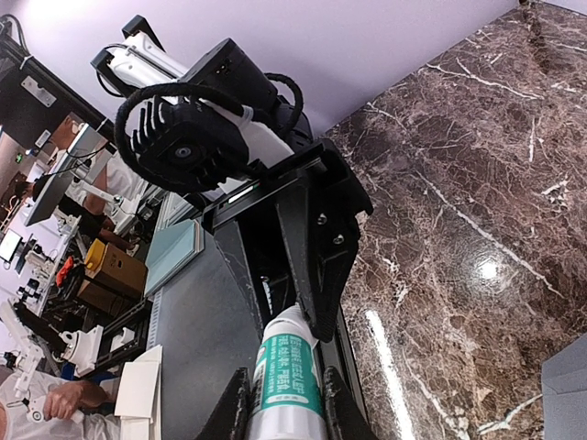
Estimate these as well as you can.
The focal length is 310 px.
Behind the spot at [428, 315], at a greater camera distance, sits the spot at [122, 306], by 234.7 cm.
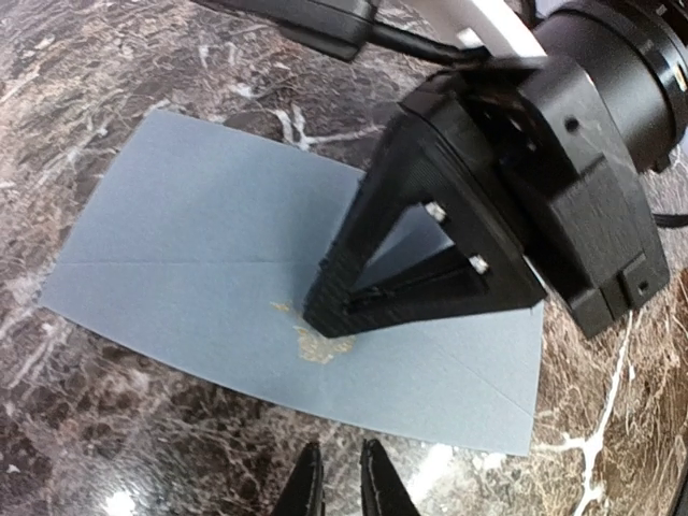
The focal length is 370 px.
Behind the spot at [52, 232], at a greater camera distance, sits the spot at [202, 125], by 3.5 cm.
